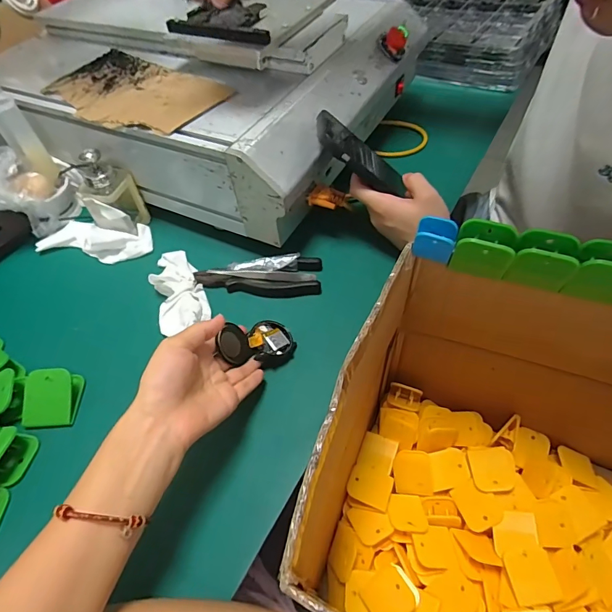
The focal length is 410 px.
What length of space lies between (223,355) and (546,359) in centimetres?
53.5

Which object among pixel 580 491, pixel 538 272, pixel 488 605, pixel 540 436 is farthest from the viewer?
pixel 540 436

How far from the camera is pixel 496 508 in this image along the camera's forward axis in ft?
1.623

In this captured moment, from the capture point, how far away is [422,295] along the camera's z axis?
17.23 inches

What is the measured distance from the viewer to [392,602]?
441 mm

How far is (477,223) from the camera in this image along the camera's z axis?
35.0cm

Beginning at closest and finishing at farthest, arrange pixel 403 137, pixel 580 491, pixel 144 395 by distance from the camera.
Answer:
pixel 144 395 < pixel 580 491 < pixel 403 137

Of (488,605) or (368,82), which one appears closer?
(488,605)

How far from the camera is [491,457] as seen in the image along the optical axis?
52.6 cm

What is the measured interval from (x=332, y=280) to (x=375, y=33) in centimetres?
36.1

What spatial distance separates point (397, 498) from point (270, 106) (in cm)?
50.8

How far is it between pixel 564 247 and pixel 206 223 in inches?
17.30

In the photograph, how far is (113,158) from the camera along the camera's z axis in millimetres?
539

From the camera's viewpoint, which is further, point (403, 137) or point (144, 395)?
point (403, 137)

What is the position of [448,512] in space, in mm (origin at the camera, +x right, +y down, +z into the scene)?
(185, 267, 527)

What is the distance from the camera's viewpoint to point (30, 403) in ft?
1.315

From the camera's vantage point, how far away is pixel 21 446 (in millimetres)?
387

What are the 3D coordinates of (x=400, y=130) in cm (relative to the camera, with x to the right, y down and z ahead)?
(15.4, -28.6, 66.4)

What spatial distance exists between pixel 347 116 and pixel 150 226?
0.308 metres

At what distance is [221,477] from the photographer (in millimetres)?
358

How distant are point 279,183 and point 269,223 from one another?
0.172 feet

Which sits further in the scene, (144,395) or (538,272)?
(538,272)

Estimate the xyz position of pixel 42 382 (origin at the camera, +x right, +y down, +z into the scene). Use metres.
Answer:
(-0.261, 0.075, 0.404)
